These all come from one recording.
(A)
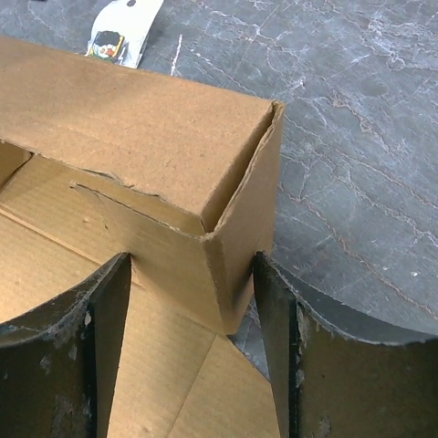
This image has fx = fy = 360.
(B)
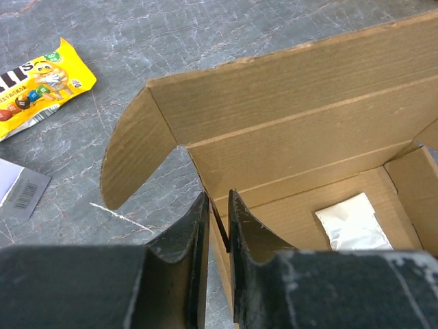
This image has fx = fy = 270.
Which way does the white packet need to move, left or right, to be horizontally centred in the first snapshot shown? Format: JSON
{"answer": "right"}
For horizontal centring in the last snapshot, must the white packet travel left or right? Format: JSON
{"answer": "left"}
